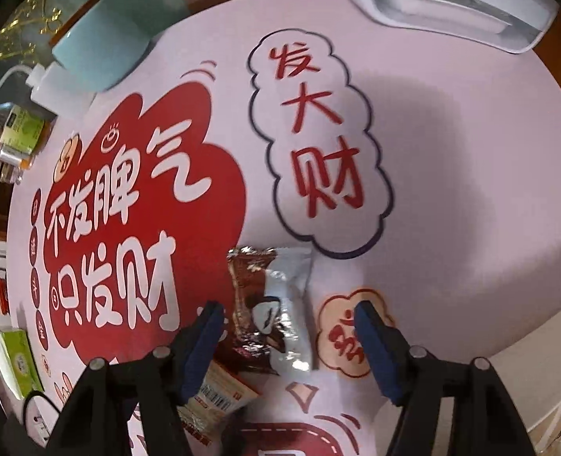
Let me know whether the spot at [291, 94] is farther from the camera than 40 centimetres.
no

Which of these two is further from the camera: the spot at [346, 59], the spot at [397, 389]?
the spot at [346, 59]

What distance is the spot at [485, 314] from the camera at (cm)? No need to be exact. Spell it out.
eleven centimetres

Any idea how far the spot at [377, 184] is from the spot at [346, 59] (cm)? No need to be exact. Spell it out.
twelve centimetres

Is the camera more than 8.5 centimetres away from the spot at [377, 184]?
yes

